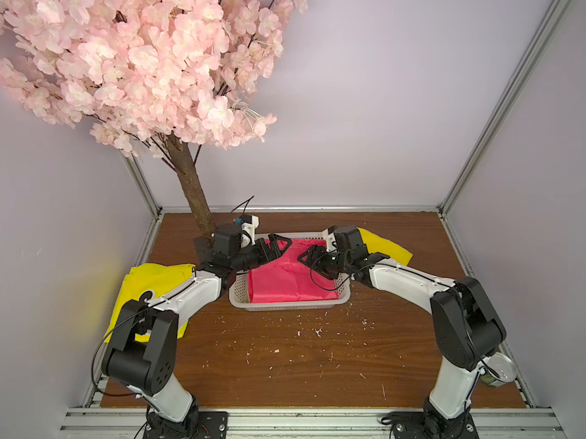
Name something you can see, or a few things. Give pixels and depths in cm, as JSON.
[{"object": "pink cherry blossom tree", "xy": [185, 77], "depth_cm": 51.3}]
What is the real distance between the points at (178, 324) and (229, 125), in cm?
32.1
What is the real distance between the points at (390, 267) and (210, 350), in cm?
56.3
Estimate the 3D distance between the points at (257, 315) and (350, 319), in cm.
28.6
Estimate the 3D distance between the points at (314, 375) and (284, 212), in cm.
62.8
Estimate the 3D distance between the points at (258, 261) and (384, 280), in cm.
32.1
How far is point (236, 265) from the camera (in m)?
0.756
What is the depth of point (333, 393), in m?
0.803
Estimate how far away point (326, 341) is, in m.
0.890
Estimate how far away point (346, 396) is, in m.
0.801
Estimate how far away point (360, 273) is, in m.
0.702
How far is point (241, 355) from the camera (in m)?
0.867
